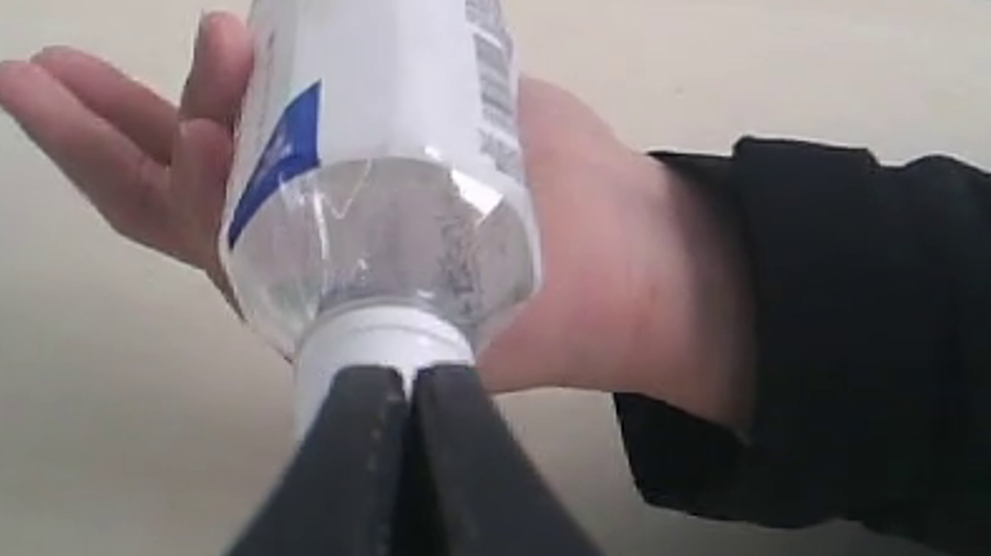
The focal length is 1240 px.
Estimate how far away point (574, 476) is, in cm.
36.6
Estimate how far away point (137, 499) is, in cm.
34.6
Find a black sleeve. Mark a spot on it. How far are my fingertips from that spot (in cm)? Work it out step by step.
Where the fingertips would meet: pixel (417, 456), depth ≈ 12.0 cm
Black sleeve: pixel (984, 345), depth ≈ 26.1 cm
Forward = object depth - fingertip depth = 26.1 - 12.0 = 14.1 cm
Right of the fingertips ≈ 12.0 cm
Down from the fingertips ≈ 1.6 cm
Total distance = √(forward² + right² + down²) = √(14.1² + 12.0² + 1.6²) = 18.6 cm
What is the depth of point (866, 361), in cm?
26.3
